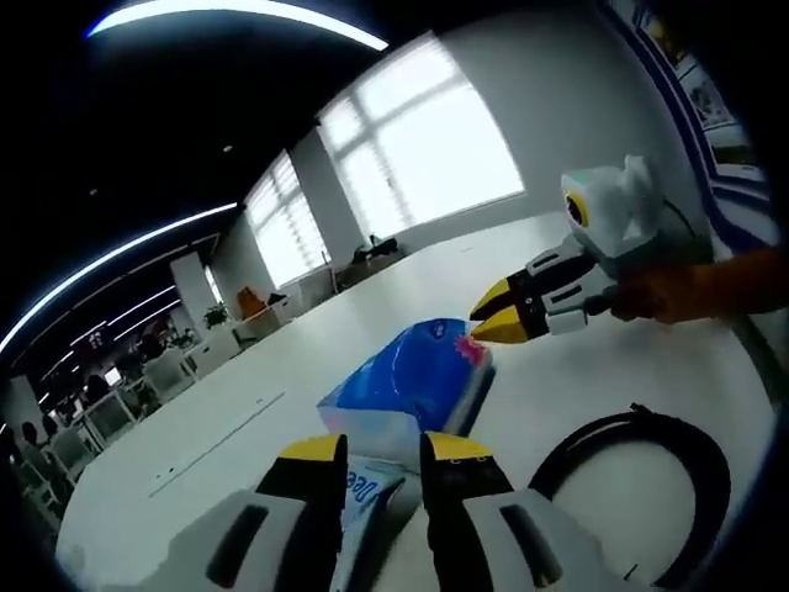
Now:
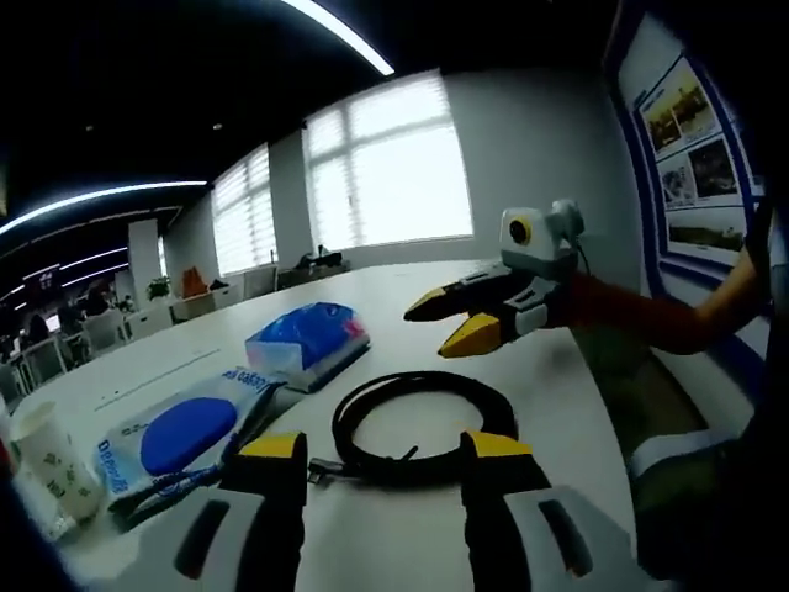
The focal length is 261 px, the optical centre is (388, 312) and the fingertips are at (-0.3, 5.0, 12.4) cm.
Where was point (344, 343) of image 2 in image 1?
[469, 378]
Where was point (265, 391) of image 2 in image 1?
[375, 504]
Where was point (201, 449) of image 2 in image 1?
out of view
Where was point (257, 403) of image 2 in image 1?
[366, 529]
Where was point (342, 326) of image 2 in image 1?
[456, 349]
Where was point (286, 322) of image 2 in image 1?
[378, 372]
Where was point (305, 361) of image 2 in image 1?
[424, 427]
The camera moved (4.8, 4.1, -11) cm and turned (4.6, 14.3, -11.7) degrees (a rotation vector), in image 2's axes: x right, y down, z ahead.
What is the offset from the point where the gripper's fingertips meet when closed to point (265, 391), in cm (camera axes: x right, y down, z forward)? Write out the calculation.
Same point in image 1: (375, 504)
Lens distortion: too large to triangulate
Depth ≈ 21.4 cm
Right of the camera ≈ -11.4 cm
Down from the camera ≈ 7.3 cm
From the fingertips = (right, down, depth) - fingertips = (-11.4, 7.3, 21.4) - (-0.3, 5.0, 12.4) = (-11.1, 2.3, 9.0) cm
Would the fingertips close on that exact spot? no
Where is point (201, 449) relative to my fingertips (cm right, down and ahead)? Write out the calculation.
Same point in image 1: out of view, so can't triangulate
Depth ≈ 14.9 cm
Right of the camera ≈ -15.3 cm
Down from the camera ≈ 11.2 cm
From the fingertips = (right, down, depth) - fingertips = (-15.3, 11.2, 14.9) - (-0.3, 5.0, 12.4) = (-15.0, 6.2, 2.5) cm
Would the fingertips close on that exact spot? no
